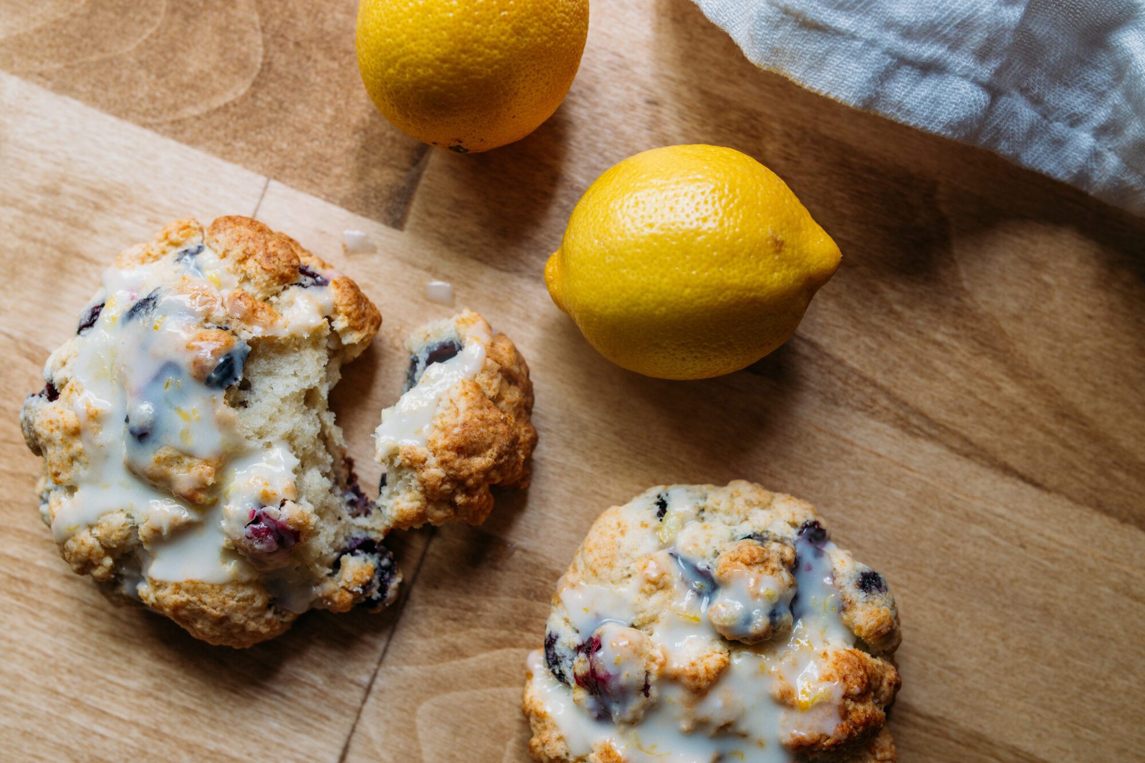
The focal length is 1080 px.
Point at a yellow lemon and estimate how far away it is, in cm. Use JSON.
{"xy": [689, 263], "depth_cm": 27.6}
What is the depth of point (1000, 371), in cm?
33.1
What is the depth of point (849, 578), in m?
0.300
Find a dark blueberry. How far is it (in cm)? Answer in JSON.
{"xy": [380, 569], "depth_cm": 31.3}
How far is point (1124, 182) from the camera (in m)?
0.321
